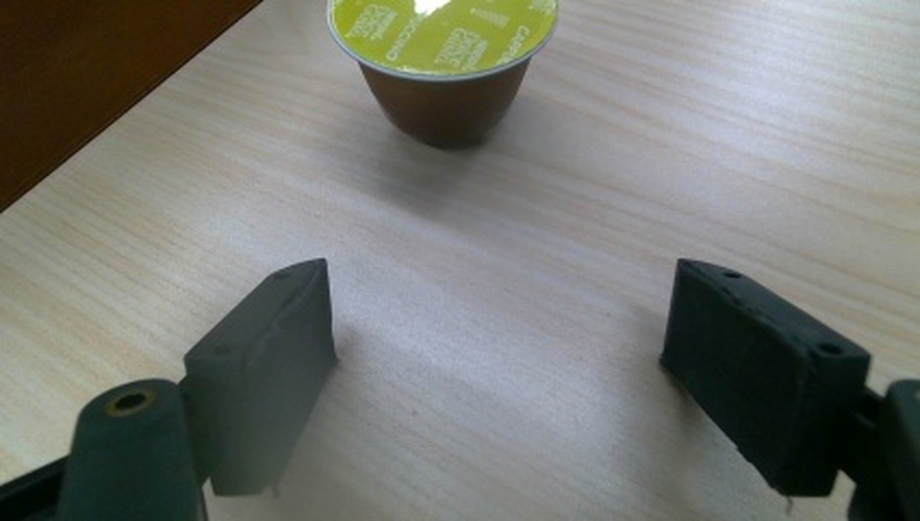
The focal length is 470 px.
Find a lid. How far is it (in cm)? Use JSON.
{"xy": [417, 37], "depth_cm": 10.1}
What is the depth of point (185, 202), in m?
0.13
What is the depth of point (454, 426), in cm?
9.8
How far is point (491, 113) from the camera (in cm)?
11.7
